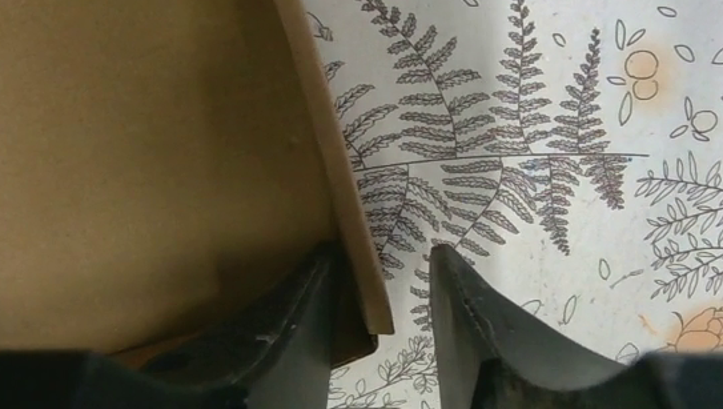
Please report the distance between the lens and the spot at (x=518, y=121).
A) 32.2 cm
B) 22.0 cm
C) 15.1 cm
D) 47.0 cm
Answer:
C
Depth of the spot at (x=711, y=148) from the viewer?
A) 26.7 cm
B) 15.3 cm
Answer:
B
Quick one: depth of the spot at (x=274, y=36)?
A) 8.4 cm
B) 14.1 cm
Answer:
B
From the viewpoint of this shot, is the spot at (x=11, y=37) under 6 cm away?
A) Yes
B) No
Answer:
B
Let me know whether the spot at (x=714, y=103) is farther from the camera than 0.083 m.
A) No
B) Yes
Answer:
B
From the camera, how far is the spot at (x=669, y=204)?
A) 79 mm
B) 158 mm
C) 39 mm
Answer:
B
